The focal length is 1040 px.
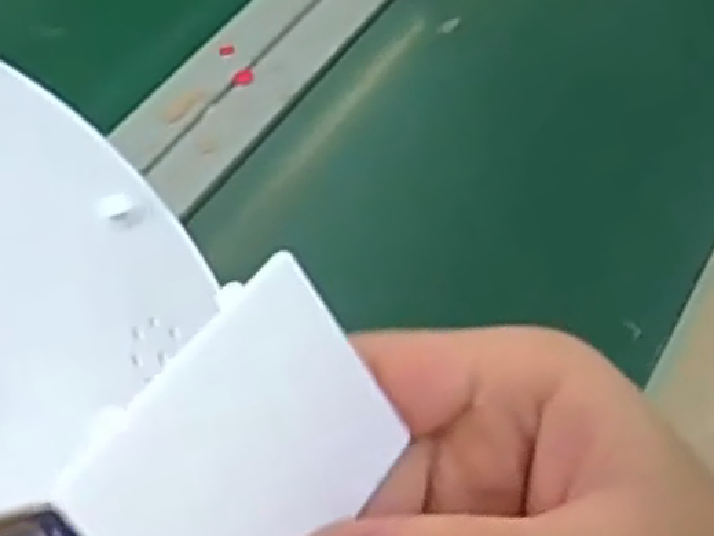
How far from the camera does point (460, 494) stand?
21.4 centimetres

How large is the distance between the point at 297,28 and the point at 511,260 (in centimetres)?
23.2

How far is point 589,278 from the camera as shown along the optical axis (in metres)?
0.657

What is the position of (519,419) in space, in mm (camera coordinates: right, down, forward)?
(34, 31, 212)

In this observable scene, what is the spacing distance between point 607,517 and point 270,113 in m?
0.563

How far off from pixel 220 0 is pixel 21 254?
2.059 ft

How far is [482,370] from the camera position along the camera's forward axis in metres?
0.213

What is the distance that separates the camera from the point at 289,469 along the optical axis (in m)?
0.183

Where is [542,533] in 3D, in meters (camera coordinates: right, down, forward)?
(0.033, 0.048, 0.184)

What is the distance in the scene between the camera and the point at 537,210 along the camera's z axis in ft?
2.328

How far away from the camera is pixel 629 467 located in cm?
20.2

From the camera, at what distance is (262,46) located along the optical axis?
75.0cm

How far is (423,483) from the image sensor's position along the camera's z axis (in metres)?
0.216

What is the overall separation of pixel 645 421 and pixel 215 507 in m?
0.093

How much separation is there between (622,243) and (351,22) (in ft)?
0.868

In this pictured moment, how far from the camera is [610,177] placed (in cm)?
69.9

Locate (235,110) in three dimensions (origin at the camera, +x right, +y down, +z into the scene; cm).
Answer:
(-8.0, -10.7, 71.8)
